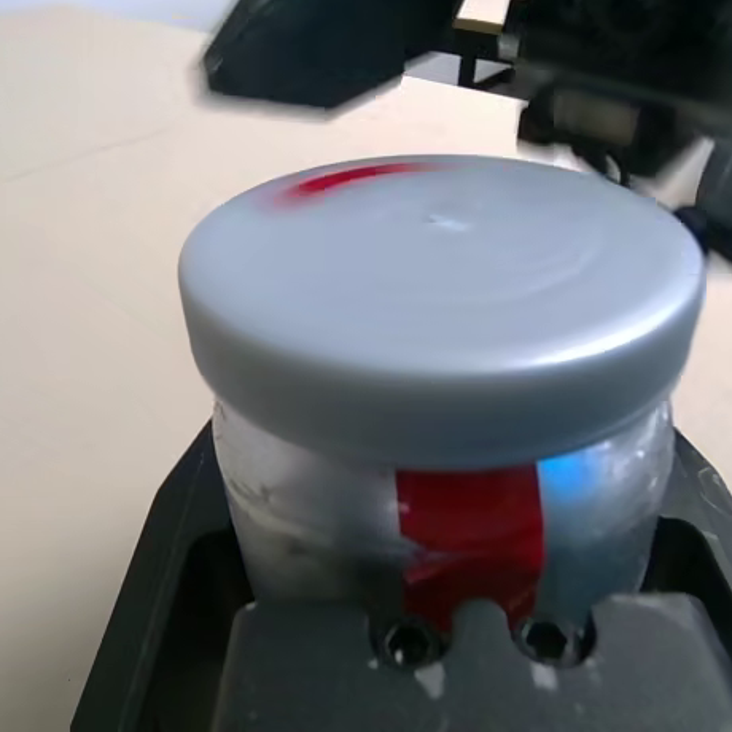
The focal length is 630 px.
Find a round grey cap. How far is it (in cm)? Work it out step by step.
Location: (409, 311)
Edges: (185, 311), (697, 311)
Size in the image = 697 − 185 = 512 px
Actual size ≈ 5.9 cm
Distance from the camera = focal length × actual size / size in the image = 630 × 5.9 / 512 = 7.3 cm
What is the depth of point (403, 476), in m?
0.069
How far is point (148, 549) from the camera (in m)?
0.081
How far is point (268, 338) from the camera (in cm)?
6.6
